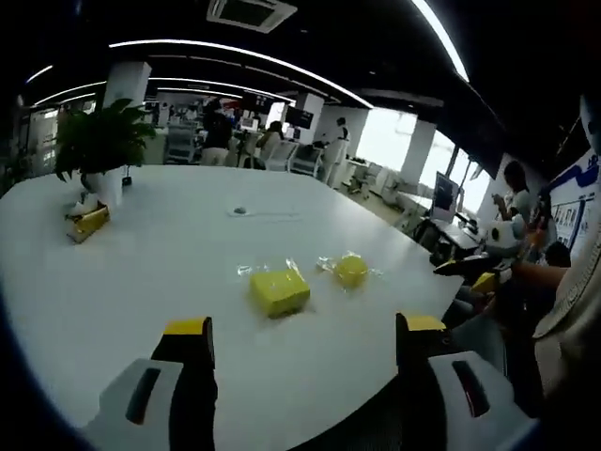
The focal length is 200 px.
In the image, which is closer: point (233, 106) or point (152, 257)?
point (152, 257)

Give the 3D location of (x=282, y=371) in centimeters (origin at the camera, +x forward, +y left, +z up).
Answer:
(22.3, 3.1, -20.4)

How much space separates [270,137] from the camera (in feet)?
8.74

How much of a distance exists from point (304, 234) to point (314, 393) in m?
0.46

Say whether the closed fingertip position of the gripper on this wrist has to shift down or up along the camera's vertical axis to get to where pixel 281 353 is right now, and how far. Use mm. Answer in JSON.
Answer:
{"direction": "down", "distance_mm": 139}

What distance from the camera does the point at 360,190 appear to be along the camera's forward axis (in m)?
4.72

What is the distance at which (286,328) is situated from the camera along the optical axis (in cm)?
29.7

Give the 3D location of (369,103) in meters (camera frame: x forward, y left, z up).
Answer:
(4.849, -1.911, 3.590)

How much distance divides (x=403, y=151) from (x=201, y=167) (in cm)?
501.6

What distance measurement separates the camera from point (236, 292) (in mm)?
334

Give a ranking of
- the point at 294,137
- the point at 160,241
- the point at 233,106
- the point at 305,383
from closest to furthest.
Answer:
the point at 305,383, the point at 160,241, the point at 294,137, the point at 233,106

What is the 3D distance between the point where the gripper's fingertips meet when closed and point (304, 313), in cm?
23.9

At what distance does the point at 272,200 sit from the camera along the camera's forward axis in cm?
79.0

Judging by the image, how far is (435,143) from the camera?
381.6 centimetres

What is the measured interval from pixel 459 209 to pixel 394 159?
3.52 metres

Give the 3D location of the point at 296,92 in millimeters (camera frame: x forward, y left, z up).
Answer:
(6179, 311, 4923)

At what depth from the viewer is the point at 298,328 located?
0.30 m

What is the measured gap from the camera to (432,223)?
0.83m

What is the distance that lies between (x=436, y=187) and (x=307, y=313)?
2.878 ft

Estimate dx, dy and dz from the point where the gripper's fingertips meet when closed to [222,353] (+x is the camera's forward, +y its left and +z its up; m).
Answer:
(0.095, 0.113, -0.129)

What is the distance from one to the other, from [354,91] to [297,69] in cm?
176.5

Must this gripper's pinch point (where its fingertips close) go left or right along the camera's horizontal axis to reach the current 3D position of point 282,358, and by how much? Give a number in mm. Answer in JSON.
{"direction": "left", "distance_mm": 30}

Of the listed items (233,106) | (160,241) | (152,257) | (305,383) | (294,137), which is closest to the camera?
(305,383)

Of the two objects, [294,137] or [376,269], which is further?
[294,137]

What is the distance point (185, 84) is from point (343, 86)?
16.204ft

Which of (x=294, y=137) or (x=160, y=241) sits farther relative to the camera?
(x=294, y=137)

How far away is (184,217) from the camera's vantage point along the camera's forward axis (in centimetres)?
49.5
